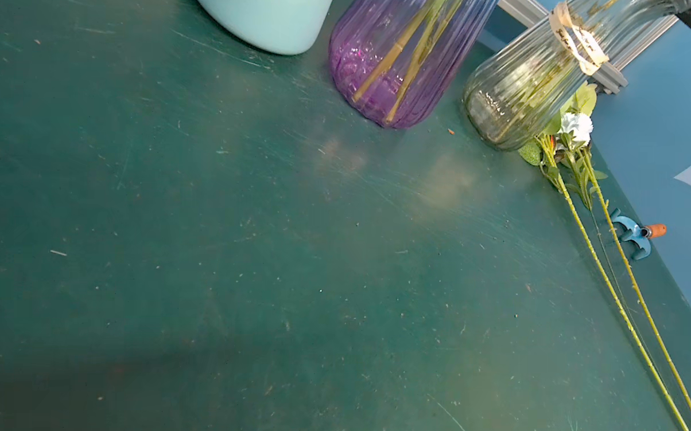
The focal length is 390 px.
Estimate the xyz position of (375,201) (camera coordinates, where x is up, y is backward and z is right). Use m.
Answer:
(0.009, -0.277, 0.024)

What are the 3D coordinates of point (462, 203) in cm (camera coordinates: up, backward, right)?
(0.9, -33.2, 10.7)

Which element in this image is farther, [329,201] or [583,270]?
[583,270]

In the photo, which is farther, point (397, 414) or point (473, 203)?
point (473, 203)

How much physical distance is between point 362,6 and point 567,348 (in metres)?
0.31

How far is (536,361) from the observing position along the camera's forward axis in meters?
0.28

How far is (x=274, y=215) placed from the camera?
0.23m

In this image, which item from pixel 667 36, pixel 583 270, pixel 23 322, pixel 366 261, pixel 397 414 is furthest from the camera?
pixel 667 36

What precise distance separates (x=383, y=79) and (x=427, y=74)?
0.04 m

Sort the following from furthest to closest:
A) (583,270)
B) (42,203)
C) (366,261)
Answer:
1. (583,270)
2. (366,261)
3. (42,203)

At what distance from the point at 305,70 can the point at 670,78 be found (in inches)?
26.61

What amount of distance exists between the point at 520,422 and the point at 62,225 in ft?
0.89

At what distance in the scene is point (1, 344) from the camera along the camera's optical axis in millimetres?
152

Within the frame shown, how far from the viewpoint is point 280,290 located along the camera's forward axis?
0.21 meters

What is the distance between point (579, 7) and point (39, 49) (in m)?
0.40

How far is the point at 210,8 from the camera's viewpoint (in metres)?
0.28

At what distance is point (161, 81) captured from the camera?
0.786 feet

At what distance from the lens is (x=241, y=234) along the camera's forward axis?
214 millimetres

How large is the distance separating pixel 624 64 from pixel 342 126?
0.68 m

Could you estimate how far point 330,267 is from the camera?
0.755 ft

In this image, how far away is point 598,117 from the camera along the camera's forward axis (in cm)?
69.5

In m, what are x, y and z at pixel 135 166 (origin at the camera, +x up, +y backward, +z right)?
(0.022, -0.206, -0.098)

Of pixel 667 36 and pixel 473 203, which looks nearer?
pixel 473 203
